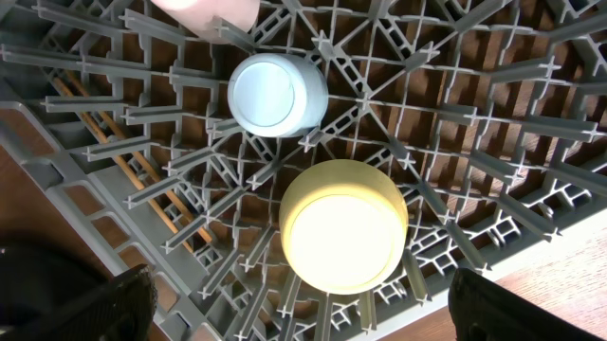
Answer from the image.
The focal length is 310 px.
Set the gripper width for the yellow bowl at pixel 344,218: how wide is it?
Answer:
0.100 meters
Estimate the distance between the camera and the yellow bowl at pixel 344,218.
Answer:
0.239 meters
